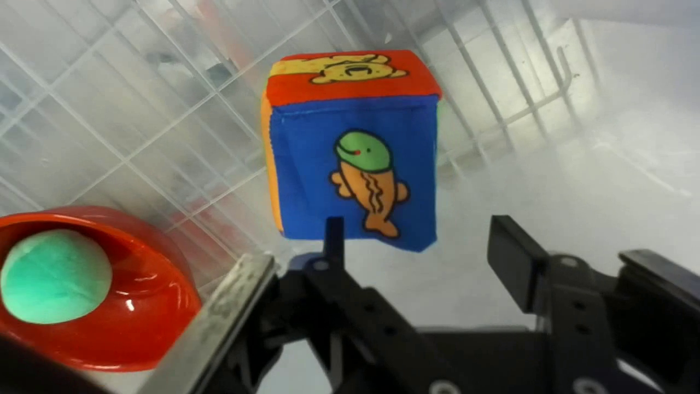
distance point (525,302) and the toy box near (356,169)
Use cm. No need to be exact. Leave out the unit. 8
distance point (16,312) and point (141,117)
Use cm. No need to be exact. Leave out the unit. 16
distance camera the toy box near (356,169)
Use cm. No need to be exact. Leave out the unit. 17
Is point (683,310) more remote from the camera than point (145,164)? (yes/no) No.
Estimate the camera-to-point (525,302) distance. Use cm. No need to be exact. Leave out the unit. 14
